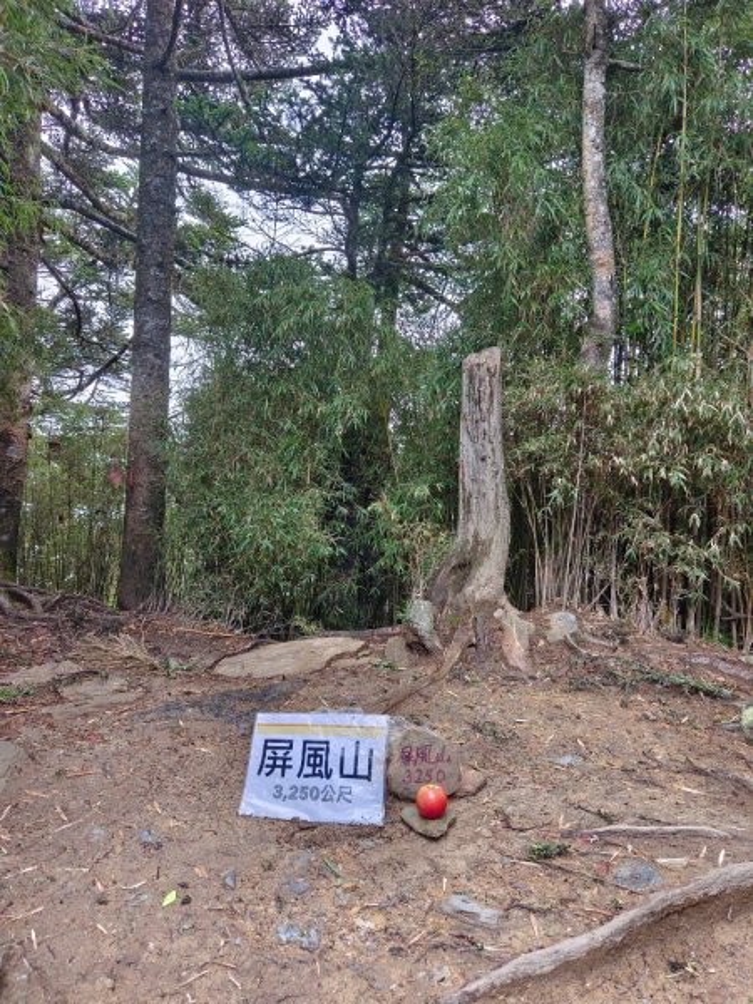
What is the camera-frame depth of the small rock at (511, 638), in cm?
285.0
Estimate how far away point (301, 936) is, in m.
1.551
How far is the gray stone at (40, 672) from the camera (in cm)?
308.2
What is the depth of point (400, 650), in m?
2.914
